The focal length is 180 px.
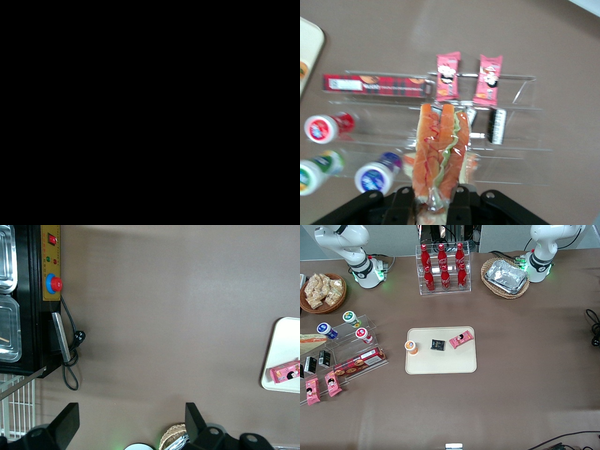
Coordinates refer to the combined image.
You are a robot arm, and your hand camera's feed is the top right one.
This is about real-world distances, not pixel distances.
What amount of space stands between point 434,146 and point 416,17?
460 mm

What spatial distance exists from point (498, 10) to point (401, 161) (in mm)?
459

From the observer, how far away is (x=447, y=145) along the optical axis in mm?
151

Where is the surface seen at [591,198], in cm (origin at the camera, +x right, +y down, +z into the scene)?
(41.1, 25.3, 52.9)

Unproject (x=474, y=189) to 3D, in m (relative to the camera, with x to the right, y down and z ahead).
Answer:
(0.014, 0.048, 0.112)

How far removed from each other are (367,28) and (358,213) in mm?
537

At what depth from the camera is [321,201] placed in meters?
0.56

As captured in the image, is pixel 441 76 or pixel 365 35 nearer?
pixel 441 76

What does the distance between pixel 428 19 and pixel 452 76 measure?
0.625 feet

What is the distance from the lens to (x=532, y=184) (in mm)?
530

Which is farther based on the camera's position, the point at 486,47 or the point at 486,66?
the point at 486,47

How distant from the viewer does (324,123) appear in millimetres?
355

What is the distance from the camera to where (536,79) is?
501 millimetres

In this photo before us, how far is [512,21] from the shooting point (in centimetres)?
48.9

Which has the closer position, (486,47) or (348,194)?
(486,47)

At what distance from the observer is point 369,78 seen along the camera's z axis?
15.85 inches

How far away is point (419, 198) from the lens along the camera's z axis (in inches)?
4.51
